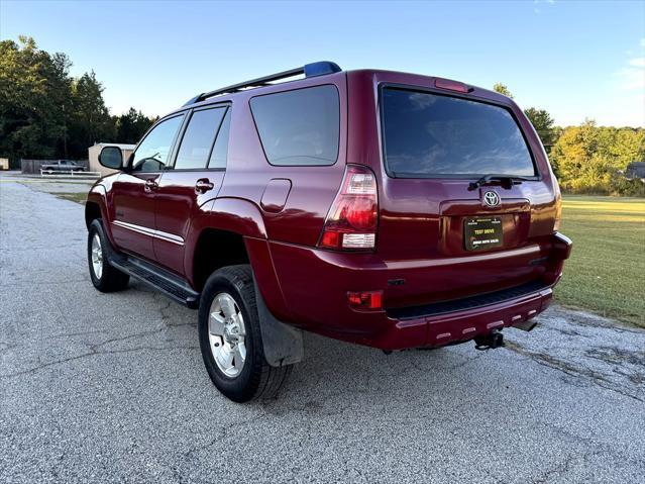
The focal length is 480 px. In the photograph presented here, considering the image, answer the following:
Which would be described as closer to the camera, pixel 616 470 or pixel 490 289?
pixel 616 470

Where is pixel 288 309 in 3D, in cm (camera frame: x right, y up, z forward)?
(-19, -37, 264)

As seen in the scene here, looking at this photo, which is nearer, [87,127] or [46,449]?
[46,449]

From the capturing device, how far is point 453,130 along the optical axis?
2881 mm

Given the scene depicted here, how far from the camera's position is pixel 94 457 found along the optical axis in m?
2.44

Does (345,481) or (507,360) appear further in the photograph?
(507,360)

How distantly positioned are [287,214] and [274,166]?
406 mm

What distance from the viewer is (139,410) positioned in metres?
2.91

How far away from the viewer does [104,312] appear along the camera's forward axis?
482 centimetres

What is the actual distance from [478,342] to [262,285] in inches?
54.5

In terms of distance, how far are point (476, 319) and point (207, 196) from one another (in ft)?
6.39

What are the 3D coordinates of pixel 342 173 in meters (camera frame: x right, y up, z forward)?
(0.10, 0.35, 2.42)

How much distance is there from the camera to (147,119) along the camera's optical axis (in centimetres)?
7525

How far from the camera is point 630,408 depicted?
3.11m

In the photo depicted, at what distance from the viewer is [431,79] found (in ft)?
9.27

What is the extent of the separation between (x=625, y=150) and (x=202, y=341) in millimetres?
64102

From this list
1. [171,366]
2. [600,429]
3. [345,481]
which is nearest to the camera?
[345,481]

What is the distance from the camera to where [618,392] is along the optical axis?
131 inches

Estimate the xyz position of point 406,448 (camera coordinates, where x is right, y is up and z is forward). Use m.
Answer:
(0.46, -1.13, 2.62)

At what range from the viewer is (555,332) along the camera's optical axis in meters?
4.55

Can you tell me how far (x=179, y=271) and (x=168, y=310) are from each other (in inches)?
51.2

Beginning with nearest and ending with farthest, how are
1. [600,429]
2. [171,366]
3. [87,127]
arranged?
[600,429] → [171,366] → [87,127]

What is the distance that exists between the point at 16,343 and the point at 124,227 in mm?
1420
